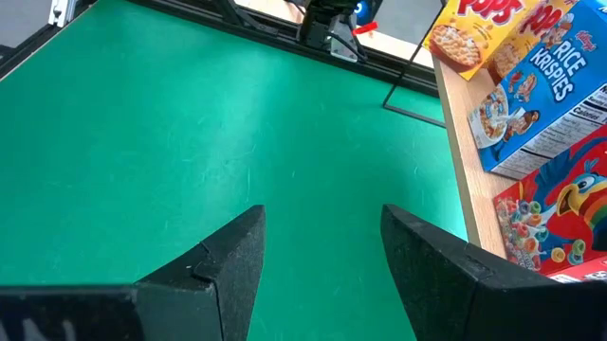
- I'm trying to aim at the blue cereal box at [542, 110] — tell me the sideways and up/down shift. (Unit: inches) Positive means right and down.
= (+6.6, -0.7)
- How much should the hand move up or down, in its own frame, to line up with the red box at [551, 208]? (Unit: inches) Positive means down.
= +1.4
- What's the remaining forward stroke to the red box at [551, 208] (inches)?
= 3.1
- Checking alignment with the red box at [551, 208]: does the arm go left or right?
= right
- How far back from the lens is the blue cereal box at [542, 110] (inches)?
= 8.9
